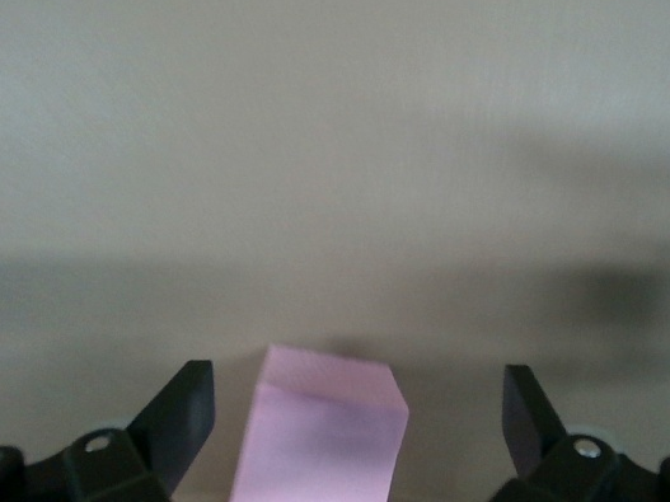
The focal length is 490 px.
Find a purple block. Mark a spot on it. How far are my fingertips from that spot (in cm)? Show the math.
Where the fingertips would meet: pixel (359, 388), depth ≈ 16.4 cm
Purple block: pixel (328, 418), depth ≈ 19.1 cm
Ahead = object depth - fingertip depth = 19.1 - 16.4 = 2.7 cm
Right of the fingertips ≈ -1.4 cm
Down from the fingertips ≈ 2.2 cm
Distance = √(ahead² + right² + down²) = √(2.7² + (-1.4)² + 2.2²) = 3.8 cm
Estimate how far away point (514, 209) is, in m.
0.263
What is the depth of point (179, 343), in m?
0.238
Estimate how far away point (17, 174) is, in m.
0.228
